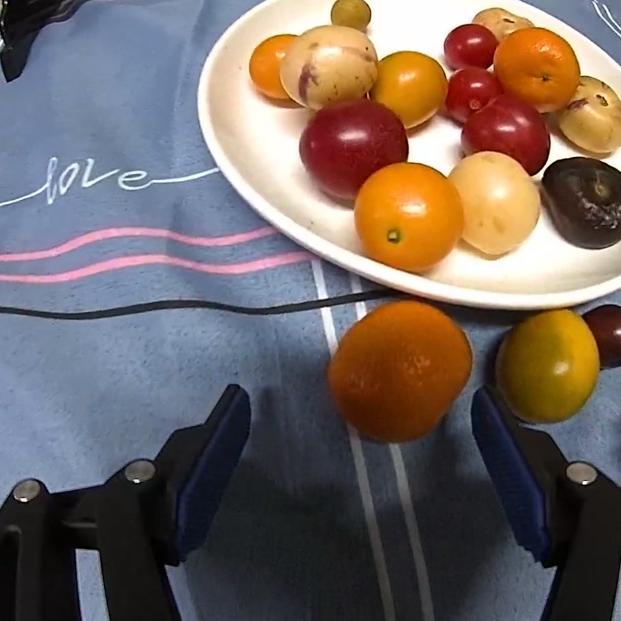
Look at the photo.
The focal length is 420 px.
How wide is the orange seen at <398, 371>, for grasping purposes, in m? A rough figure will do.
Around 0.04 metres across.

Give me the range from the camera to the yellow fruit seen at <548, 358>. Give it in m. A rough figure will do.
It's 0.12 metres away.

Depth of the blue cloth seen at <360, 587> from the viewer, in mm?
The depth is 112 millimetres.

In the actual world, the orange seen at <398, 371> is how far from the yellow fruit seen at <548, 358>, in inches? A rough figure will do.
Somewhere around 2 inches.

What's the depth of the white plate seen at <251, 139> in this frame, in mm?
The camera is 174 millimetres from the white plate seen at <251, 139>.

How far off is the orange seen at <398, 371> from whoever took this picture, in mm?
It's about 111 millimetres away.

